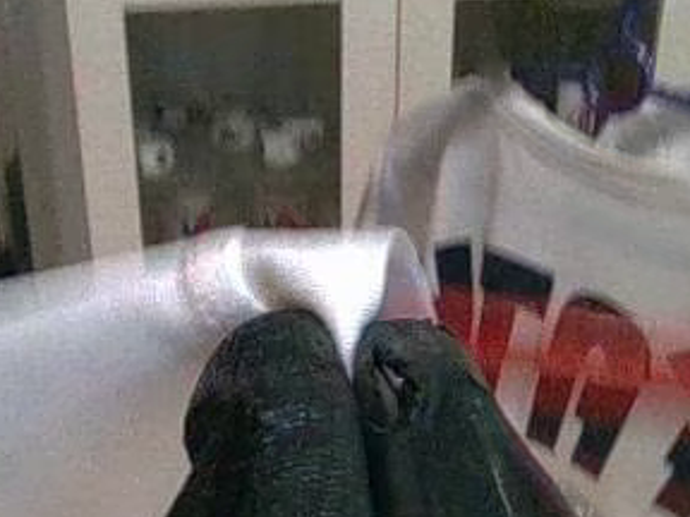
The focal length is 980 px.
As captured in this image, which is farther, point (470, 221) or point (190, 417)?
point (470, 221)

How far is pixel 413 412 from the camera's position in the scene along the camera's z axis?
0.260 ft

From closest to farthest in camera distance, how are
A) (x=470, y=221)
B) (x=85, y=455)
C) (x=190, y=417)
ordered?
(x=190, y=417) < (x=85, y=455) < (x=470, y=221)

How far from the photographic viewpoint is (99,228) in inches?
40.63

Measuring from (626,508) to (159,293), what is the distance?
0.502 m

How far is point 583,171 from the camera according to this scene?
1.785ft

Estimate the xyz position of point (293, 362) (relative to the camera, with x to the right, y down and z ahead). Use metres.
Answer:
(-0.004, 0.009, 0.081)

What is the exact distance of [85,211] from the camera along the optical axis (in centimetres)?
103.7

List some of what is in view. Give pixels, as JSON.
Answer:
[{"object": "white cabinet", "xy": [279, 65]}]

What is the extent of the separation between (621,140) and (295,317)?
525 millimetres

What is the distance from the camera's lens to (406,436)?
0.077 m

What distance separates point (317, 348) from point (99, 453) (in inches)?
1.51

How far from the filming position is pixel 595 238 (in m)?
0.550

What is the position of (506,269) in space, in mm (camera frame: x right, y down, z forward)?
(96, 7, 588)

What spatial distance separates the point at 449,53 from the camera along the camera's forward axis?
3.366 ft

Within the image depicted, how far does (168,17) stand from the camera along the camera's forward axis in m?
0.983

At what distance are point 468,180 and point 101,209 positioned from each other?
551 millimetres
